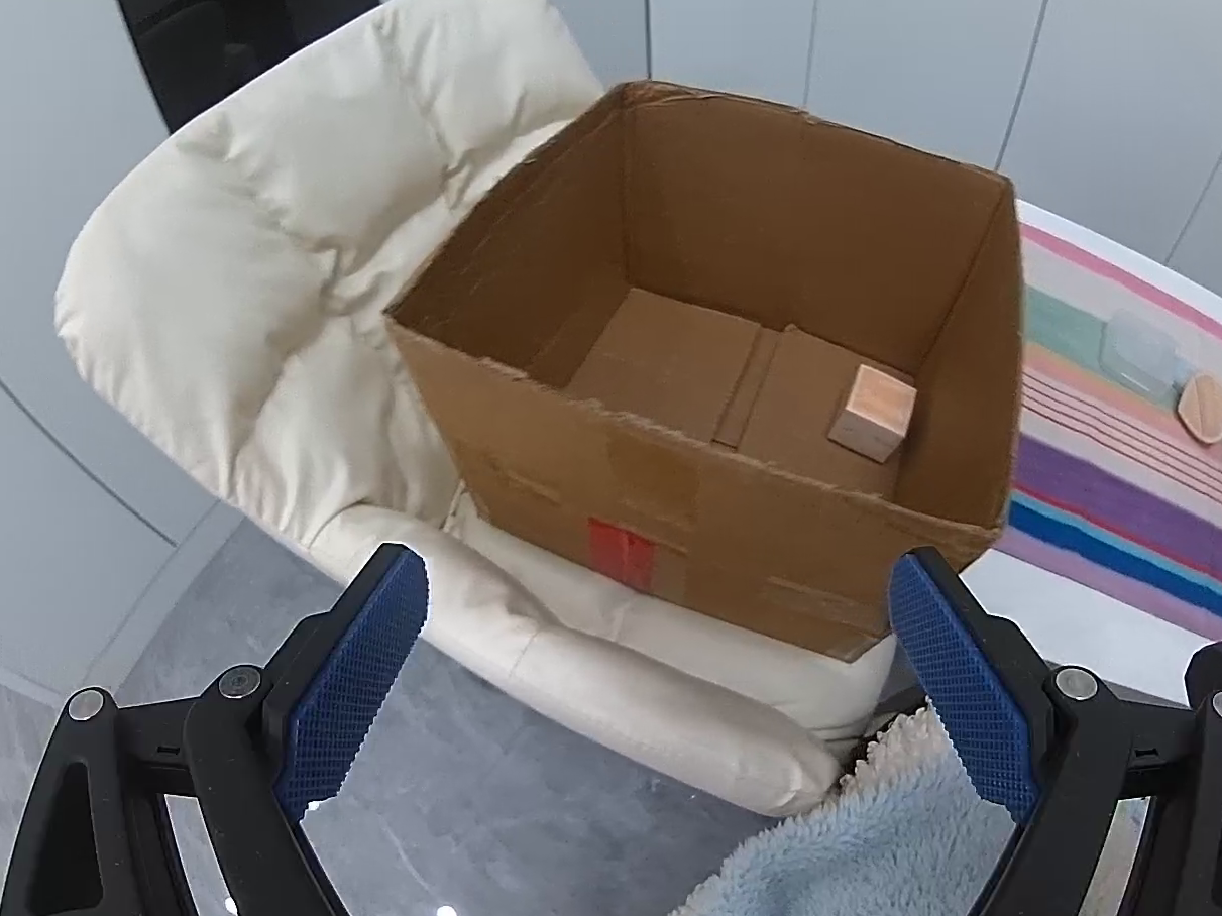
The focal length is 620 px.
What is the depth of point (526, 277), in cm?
41.6
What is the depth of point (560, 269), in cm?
45.7
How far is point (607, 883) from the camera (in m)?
0.584
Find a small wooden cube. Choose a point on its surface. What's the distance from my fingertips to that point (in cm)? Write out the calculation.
Where the fingertips would meet: at (656, 544), depth ≈ 13.1 cm
Small wooden cube: at (873, 414), depth ≈ 44.7 cm
Forward = object depth − fingertip depth = 44.7 − 13.1 = 31.6 cm
Right of the fingertips ≈ 16.2 cm
Down from the fingertips ≈ -1.1 cm
Straight-line distance = √(forward² + right² + down²) = √(31.6² + 16.2² + (-1.1)²) = 35.5 cm
